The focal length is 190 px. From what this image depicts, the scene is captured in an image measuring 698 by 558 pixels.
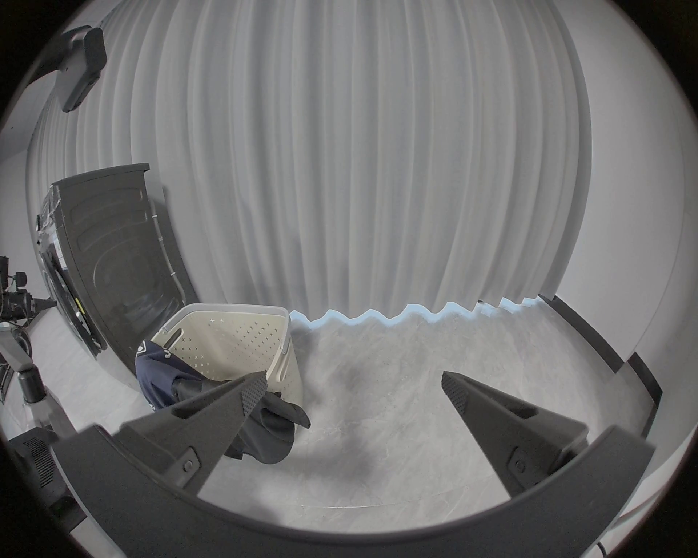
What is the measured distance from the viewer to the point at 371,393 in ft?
2.001

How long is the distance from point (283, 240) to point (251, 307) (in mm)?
373

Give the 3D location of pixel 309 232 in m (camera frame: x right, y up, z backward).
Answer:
(-0.154, 0.181, -0.717)

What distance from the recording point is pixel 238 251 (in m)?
0.807

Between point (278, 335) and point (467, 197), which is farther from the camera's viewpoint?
point (467, 197)

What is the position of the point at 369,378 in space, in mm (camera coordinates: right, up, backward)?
(77, -378, -669)

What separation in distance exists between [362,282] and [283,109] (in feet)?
2.545

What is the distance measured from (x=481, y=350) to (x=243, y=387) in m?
0.975

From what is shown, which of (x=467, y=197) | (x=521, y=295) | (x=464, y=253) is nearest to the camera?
(x=467, y=197)

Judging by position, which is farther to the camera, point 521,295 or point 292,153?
point 521,295

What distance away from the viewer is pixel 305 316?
0.944 m

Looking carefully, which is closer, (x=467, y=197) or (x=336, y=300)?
(x=467, y=197)

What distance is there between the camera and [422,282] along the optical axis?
35.01 inches

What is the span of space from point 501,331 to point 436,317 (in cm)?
37.5

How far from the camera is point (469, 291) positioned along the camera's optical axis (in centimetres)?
91.2

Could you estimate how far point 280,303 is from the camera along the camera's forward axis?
0.885 m

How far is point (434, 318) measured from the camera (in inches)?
37.72

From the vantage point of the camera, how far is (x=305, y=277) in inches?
31.41

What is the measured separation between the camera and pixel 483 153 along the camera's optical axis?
0.602 metres

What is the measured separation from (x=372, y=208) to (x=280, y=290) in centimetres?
54.6

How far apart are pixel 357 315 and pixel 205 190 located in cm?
89.5

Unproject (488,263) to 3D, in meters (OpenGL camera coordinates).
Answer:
(0.681, 0.078, -0.804)

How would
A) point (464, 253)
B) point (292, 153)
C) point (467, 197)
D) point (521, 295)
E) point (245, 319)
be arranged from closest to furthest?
point (245, 319)
point (292, 153)
point (467, 197)
point (464, 253)
point (521, 295)
